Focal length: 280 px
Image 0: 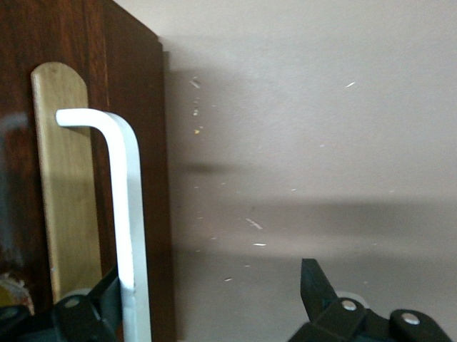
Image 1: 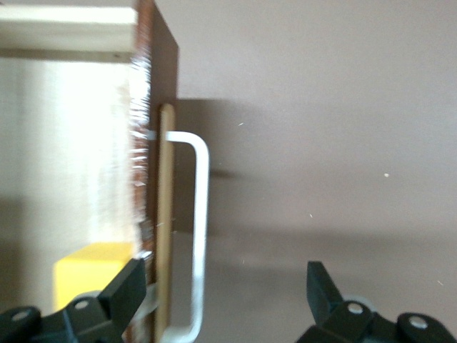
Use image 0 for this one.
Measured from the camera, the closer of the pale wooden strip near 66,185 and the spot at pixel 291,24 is the pale wooden strip near 66,185.
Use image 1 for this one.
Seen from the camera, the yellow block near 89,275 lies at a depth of 19.5 centimeters.
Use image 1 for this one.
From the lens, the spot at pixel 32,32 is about 20.4 centimeters away.
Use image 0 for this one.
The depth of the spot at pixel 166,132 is 27.4 centimeters.
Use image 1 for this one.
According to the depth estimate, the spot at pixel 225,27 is 34.5 centimeters from the camera.
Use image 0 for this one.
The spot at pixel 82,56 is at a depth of 15.8 centimeters.
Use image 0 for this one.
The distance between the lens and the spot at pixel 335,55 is 23.2 centimeters.
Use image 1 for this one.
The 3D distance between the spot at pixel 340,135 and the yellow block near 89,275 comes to 29.8 centimeters.
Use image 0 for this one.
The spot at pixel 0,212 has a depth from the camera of 12.9 centimeters.
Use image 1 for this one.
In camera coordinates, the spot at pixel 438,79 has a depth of 32.1 centimeters.
